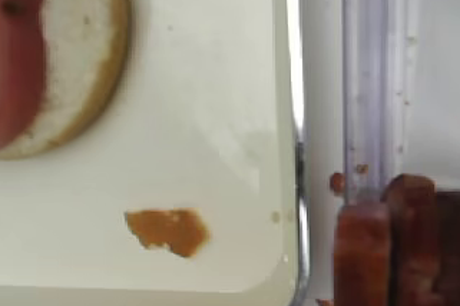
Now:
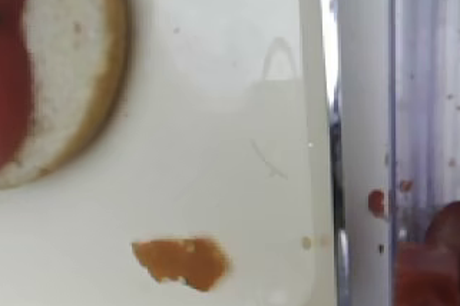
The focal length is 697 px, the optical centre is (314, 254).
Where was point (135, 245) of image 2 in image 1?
[127, 214]
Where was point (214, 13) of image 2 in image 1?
[202, 15]
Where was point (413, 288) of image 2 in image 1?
[350, 228]
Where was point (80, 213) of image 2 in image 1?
[80, 185]
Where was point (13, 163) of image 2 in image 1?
[26, 135]
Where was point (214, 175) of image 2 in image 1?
[197, 154]
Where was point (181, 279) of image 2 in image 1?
[166, 246]
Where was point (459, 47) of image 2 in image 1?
[406, 52]
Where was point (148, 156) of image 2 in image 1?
[141, 136]
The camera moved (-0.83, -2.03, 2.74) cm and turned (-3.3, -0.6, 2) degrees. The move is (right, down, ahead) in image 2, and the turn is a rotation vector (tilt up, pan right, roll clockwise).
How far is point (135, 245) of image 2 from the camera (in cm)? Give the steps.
Same point in image 1: (127, 214)
Lens distortion: small
Without the rotation = (127, 214) rotated by (3.3, 0.6, -2) degrees = (132, 180)
Parallax in y = 180 - 245 = -65 px
Pixels from centre = 180 - 254 = -74 px
Depth = (focal length * move down - pixels from centre * move ahead) / parallax = (697 * (-2.03) - (-74) * 2.74) / (-65) = (-1414.91 - (-202.76)) / (-65) = -1212.15 / (-65) = 18.6 cm
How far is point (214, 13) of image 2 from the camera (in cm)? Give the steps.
Same point in image 1: (202, 15)
Lens distortion: small
Without the rotation = (202, 15) rotated by (3.3, 0.6, -2) degrees = (198, -26)
Parallax in y = -26 - 13 = -39 px
Pixels from centre = -26 - 254 = -280 px
Depth = (focal length * move down - pixels from centre * move ahead) / parallax = (697 * (-2.03) - (-280) * 2.74) / (-39) = (-1414.91 - (-767.2)) / (-39) = -647.71 / (-39) = 16.6 cm
